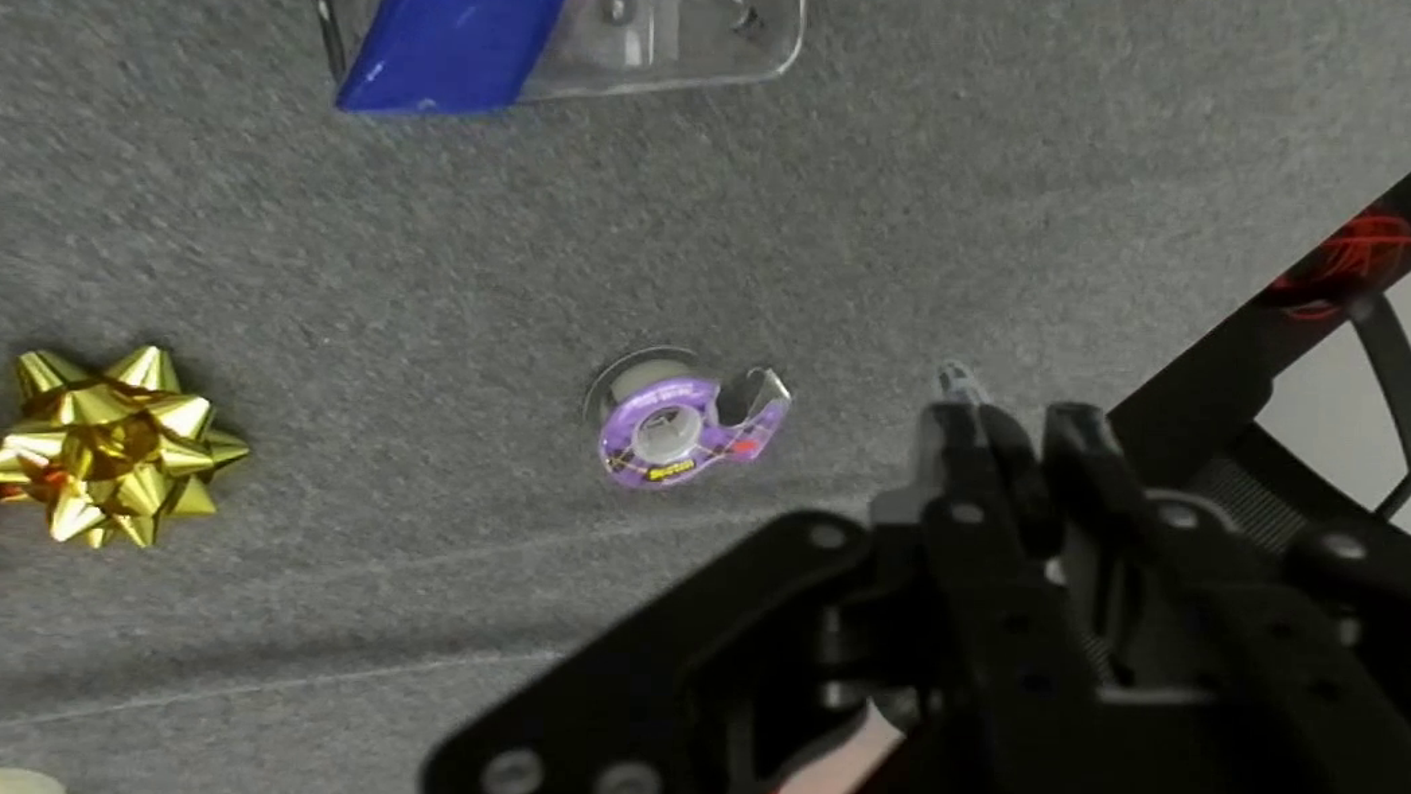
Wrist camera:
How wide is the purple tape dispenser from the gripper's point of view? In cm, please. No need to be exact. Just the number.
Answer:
8
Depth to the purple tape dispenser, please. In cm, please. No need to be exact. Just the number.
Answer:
42
